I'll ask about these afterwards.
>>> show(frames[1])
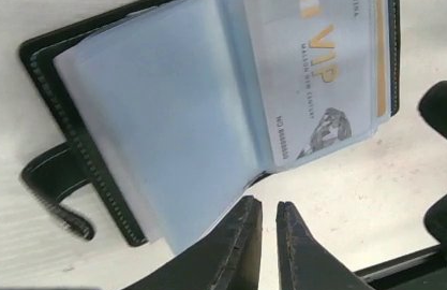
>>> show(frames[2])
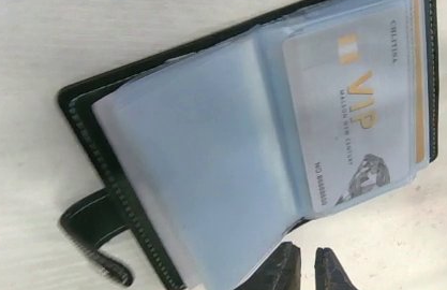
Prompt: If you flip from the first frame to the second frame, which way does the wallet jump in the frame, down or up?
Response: Down

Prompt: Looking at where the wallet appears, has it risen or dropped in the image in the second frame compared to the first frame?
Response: Dropped

